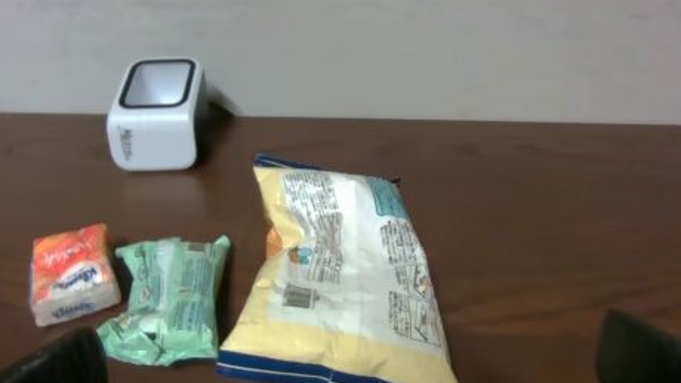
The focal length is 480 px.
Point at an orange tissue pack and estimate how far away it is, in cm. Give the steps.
Pixel: (73, 284)
Opposite edges: (31, 284), (110, 266)
Size in pixels = √((110 − 31)² + (284 − 266)²) = 81 px
Physical size ≈ 5.2 cm
Distance from the camera = focal length × physical size / size in pixels = 480 × 5.2 / 81 = 30.8 cm
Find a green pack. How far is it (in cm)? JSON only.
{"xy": [162, 333], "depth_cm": 27.6}
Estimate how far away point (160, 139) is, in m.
0.482
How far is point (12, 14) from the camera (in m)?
0.586
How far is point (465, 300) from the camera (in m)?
0.334
